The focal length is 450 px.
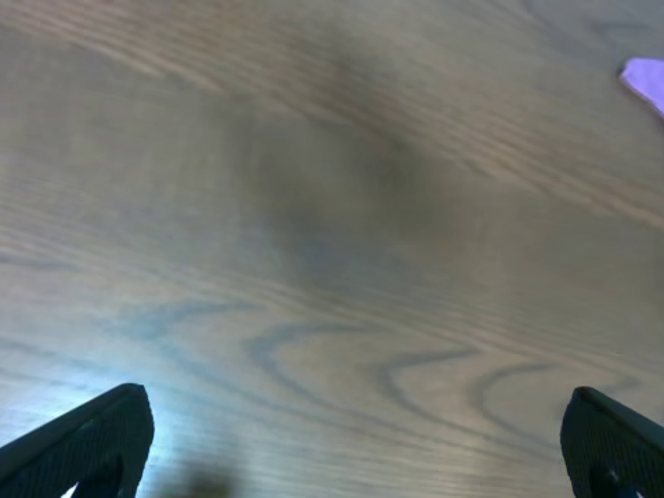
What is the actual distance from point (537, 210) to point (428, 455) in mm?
276

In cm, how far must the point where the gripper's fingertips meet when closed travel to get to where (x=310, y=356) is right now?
30.4

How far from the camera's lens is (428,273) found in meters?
0.432

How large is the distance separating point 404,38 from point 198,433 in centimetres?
43.3

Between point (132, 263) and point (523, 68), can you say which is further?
point (523, 68)

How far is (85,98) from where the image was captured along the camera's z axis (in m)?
0.389

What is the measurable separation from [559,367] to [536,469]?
0.335 ft

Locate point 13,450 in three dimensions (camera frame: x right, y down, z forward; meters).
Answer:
(-0.046, 0.029, 0.067)

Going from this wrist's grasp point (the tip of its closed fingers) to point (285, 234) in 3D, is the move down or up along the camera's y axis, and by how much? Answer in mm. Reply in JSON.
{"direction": "up", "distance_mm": 47}

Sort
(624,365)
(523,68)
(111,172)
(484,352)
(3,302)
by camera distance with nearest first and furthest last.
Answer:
(3,302) < (111,172) < (484,352) < (624,365) < (523,68)

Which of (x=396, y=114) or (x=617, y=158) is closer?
(x=396, y=114)

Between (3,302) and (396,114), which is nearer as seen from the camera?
(3,302)

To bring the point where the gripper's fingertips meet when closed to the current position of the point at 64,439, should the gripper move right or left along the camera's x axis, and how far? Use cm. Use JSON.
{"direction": "left", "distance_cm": 4.5}

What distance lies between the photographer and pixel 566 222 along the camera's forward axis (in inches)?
19.01

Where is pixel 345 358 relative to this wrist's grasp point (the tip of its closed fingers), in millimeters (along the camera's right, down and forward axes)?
(8, 64, 303)

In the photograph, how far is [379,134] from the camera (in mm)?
448

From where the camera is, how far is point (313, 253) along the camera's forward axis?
410 millimetres

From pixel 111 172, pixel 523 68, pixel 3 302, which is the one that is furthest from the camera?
pixel 523 68

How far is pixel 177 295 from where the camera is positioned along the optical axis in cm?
37.7

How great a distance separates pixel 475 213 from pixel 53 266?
38.2 centimetres

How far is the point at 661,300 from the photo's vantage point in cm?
49.4

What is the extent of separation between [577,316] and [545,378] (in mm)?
78

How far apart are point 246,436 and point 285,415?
3.5 centimetres

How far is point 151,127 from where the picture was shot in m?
0.397

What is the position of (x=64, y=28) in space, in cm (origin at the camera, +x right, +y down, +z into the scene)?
(-23.1, -19.1, 39.6)

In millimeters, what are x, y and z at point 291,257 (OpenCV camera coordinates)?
(-36, 8, 404)

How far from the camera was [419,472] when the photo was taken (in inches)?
15.54
